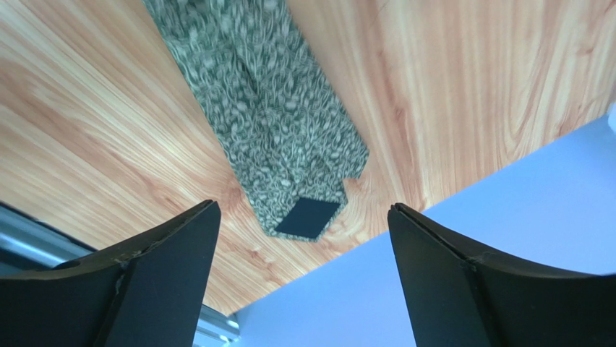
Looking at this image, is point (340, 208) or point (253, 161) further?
point (340, 208)

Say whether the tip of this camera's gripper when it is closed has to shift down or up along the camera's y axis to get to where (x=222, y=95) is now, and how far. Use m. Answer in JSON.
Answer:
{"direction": "up", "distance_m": 0.062}

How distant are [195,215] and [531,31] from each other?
26.8 cm

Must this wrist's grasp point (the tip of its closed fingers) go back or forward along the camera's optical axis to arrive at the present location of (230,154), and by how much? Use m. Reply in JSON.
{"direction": "forward", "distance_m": 0.054}

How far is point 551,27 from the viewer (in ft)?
0.77

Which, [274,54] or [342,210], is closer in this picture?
[274,54]

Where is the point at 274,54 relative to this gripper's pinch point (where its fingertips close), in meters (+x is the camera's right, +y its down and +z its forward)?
(-0.016, -0.083, 0.024)

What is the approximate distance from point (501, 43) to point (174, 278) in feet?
0.86

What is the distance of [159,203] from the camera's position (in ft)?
0.76

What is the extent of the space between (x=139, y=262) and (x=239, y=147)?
0.428 ft

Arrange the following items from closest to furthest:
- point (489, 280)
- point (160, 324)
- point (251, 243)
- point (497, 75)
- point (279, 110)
point (489, 280) → point (160, 324) → point (279, 110) → point (497, 75) → point (251, 243)

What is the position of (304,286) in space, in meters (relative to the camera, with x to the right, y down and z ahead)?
(0.001, 0.152, 0.411)

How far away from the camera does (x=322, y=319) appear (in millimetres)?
392

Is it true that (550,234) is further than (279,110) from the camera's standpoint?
Yes

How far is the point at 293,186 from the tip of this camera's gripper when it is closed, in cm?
10.1

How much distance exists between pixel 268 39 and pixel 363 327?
1.131 ft

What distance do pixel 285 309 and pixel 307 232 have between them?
6.54 inches

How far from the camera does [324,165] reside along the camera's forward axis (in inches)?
9.70

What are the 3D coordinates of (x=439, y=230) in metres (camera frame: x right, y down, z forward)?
(0.045, 0.020, 0.103)

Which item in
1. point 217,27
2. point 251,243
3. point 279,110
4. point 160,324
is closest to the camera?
point 160,324

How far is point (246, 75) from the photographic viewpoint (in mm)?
182

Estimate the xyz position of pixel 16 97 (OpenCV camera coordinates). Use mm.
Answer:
(-149, -38, 160)

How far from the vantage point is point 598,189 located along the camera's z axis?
0.34 metres

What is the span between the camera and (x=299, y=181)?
0.25 meters

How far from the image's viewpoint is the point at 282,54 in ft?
0.57

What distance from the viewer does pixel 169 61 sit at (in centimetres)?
17.1

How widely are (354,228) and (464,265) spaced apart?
0.823 feet
